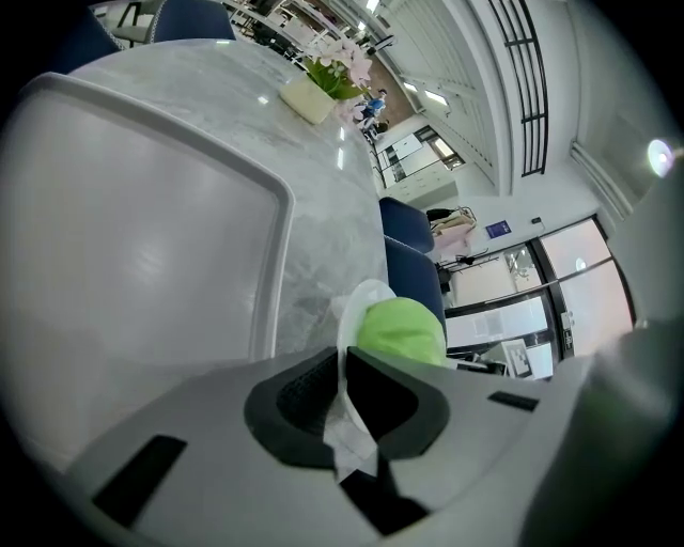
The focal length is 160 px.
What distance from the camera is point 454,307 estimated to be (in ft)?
8.697

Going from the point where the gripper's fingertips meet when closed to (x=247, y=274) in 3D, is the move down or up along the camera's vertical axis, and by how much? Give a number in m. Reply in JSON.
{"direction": "up", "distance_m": 0.050}

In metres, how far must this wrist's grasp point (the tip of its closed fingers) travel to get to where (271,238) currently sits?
0.114

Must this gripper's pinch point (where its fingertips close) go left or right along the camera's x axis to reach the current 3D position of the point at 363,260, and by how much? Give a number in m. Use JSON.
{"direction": "right", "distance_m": 0.034}

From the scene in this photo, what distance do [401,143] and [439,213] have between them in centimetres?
371.2

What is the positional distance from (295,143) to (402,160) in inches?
223.42

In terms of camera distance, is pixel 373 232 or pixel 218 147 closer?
pixel 218 147

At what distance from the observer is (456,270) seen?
8.688ft

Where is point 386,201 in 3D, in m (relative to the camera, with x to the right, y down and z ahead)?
(0.240, -0.366, 0.799)

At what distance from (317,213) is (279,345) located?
18.3 centimetres

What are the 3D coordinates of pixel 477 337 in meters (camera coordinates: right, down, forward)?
(2.429, 1.195, 2.256)

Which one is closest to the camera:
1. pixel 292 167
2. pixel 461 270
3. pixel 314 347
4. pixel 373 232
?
pixel 314 347

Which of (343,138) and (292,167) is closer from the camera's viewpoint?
(292,167)

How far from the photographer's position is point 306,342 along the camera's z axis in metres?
0.157

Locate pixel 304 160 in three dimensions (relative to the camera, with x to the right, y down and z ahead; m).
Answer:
(-0.063, -0.187, 0.241)

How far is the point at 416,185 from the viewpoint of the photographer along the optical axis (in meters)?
3.493

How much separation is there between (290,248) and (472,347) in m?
3.505

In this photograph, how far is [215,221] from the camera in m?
0.110

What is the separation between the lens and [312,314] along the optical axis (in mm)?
173

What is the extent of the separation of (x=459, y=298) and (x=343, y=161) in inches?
129.05

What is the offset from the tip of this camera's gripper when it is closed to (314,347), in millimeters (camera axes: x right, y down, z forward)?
(-36, 30, 53)

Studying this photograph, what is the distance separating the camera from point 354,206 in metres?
0.330

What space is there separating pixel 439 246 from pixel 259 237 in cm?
319.6

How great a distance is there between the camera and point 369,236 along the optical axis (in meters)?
0.341

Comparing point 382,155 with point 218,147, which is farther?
point 382,155

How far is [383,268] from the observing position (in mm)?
350

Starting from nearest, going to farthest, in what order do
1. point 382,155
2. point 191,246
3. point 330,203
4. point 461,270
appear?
point 191,246
point 330,203
point 461,270
point 382,155
